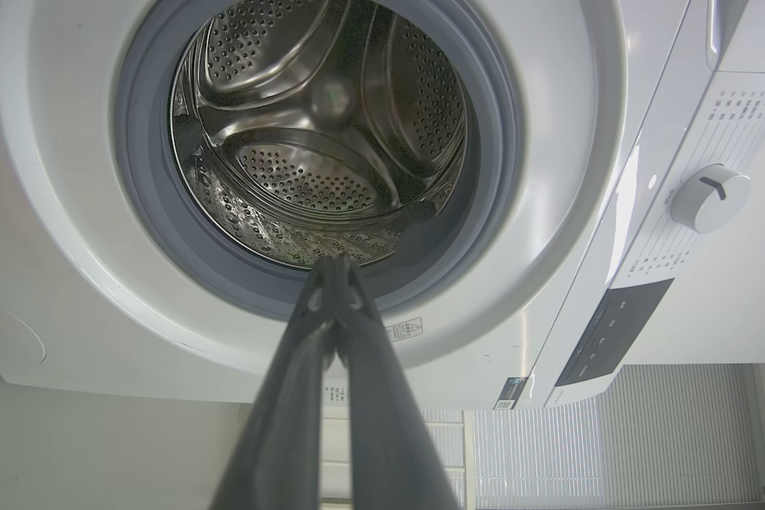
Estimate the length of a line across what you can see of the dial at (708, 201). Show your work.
Real size ~ 5.4 cm
Endpoints: (695, 230), (725, 168)
Size in pixels = sqrt((725 - 695)**2 + (230 - 168)**2) = 69 px
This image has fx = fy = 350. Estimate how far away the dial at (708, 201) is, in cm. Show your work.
Distance from the camera = focal length * real size / size in pixels = 350 * 5.4 / 69 = 27.4 cm
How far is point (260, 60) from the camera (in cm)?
59.5
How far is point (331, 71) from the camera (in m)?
0.597
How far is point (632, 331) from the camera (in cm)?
38.4
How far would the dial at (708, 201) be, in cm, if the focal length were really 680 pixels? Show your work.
Distance from the camera = focal length * real size / size in pixels = 680 * 5.4 / 69 = 53.2 cm
